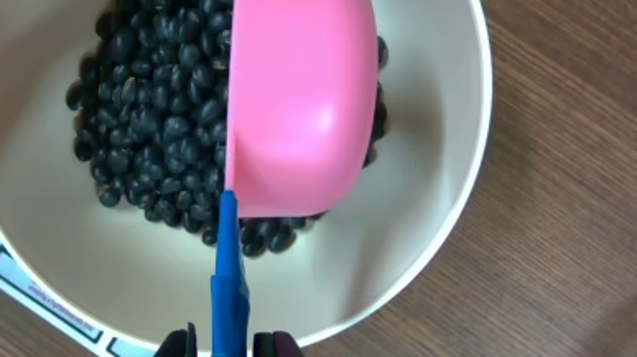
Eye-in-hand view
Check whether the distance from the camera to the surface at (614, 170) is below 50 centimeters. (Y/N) Y.
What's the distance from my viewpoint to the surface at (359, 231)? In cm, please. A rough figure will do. 21 centimeters.
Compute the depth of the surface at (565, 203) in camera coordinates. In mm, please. 274 millimeters.
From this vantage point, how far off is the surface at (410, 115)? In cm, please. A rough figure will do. 21 centimeters.
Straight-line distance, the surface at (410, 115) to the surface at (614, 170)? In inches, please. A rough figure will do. 5 inches.
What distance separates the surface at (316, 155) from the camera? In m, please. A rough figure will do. 0.15 meters.
